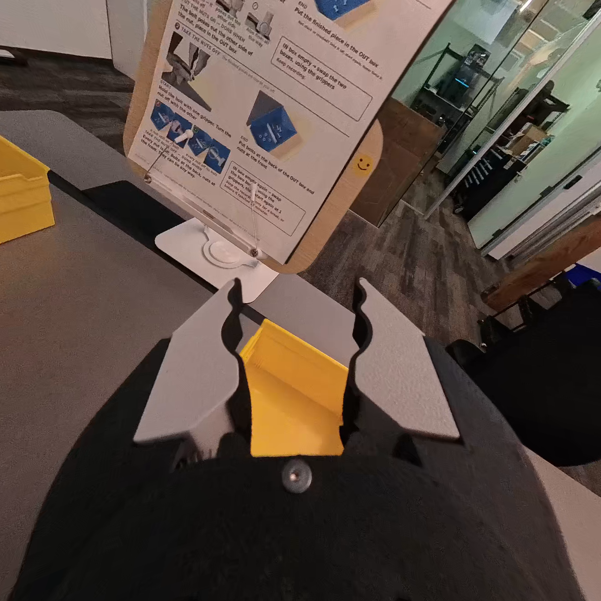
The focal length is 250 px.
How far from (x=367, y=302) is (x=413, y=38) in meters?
0.339

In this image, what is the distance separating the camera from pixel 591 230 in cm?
194.9

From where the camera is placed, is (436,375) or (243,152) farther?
(243,152)

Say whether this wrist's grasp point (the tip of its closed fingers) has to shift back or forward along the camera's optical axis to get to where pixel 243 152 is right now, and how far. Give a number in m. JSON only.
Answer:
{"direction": "forward", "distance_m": 0.188}

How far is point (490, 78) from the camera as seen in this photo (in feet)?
14.866

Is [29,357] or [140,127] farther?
[140,127]

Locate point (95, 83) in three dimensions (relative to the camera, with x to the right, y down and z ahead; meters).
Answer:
(-1.815, -1.928, 2.237)

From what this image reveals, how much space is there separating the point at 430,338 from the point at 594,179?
13.953 feet

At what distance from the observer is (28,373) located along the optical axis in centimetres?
29.2

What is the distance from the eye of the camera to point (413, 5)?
10.69 inches

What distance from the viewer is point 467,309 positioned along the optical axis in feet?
7.745

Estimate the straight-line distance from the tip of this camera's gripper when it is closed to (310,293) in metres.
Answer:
0.418

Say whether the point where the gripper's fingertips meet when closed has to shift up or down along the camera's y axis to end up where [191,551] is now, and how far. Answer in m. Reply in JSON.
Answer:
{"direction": "down", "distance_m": 0.054}

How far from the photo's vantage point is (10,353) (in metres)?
0.297

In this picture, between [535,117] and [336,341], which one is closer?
[336,341]

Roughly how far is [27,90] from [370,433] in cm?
300.9

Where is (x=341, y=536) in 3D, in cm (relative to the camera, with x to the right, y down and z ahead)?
(0.7, 4.0, 4.3)

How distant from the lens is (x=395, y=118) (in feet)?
6.906

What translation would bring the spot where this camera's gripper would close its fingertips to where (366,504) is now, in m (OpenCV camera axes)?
(0.014, 0.051, -0.107)

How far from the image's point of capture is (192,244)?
512 mm

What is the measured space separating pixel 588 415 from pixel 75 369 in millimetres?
1120

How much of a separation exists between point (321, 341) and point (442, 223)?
3987mm

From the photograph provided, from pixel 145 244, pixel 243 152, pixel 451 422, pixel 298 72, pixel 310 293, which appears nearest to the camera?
pixel 451 422

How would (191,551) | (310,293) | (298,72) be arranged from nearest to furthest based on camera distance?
(191,551) → (298,72) → (310,293)

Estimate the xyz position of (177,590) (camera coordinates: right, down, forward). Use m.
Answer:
(-0.018, 0.043, 0.038)

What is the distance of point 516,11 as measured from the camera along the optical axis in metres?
3.205

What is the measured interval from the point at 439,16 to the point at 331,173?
188mm
